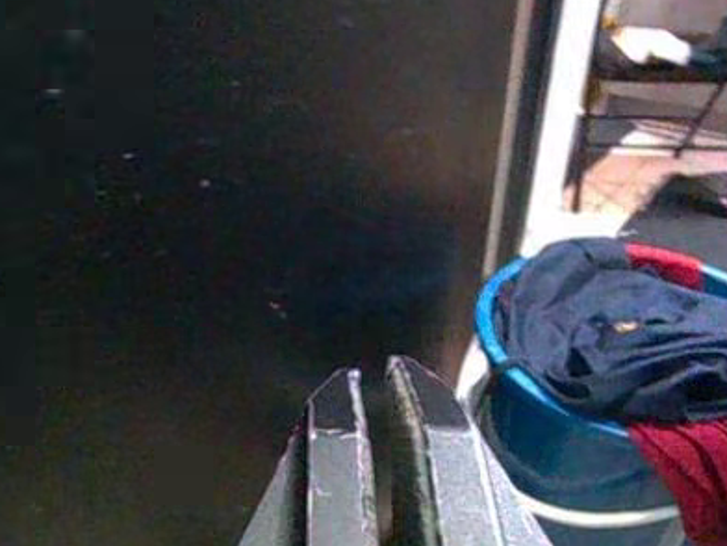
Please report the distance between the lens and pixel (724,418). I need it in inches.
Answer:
approx. 23.6 in
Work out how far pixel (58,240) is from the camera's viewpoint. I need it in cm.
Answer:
approx. 33.1 cm
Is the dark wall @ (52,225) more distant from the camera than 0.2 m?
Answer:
yes
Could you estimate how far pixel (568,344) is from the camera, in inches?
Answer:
approx. 27.4 in
